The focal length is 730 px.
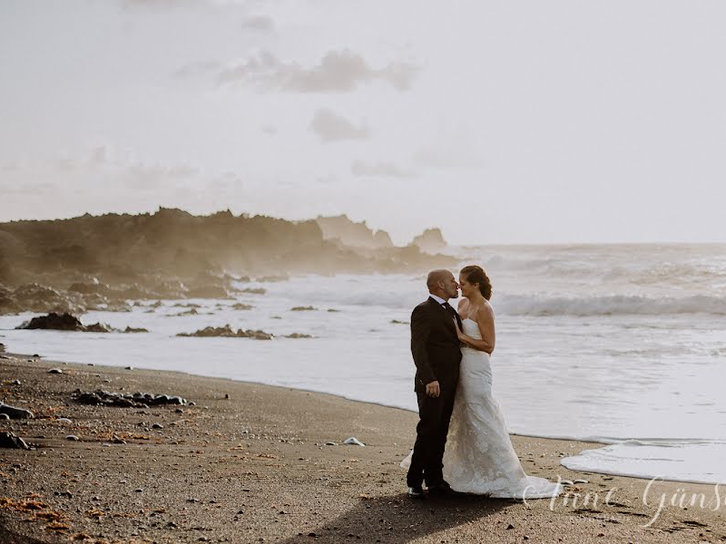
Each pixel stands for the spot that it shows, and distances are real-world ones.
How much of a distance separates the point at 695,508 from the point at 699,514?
188 mm

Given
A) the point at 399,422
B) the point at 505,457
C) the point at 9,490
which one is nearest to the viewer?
the point at 9,490

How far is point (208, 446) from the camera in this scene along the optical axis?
7536 mm

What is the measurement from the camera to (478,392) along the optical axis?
6.23m

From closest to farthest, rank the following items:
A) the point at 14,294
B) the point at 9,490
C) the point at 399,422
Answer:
the point at 9,490, the point at 399,422, the point at 14,294

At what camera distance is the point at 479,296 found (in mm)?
6344

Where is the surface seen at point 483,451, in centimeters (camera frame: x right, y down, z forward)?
(100, 150, 614)

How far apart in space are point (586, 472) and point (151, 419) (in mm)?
4956

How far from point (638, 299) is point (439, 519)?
25.8 m

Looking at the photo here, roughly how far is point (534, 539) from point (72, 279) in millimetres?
39862

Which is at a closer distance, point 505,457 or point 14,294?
point 505,457

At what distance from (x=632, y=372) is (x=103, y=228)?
199ft

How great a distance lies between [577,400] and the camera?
11080 mm

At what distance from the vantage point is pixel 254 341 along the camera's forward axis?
19.7 metres

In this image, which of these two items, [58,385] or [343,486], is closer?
[343,486]

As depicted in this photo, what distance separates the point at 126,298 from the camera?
34463 millimetres

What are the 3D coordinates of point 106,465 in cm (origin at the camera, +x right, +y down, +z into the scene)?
(-221, 167, 632)

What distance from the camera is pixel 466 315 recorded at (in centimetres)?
644

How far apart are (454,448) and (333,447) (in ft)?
6.92

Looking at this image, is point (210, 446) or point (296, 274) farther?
point (296, 274)

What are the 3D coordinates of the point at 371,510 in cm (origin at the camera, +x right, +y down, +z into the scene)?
(6, 180, 556)

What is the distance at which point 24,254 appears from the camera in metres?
53.1

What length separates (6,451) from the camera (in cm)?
648
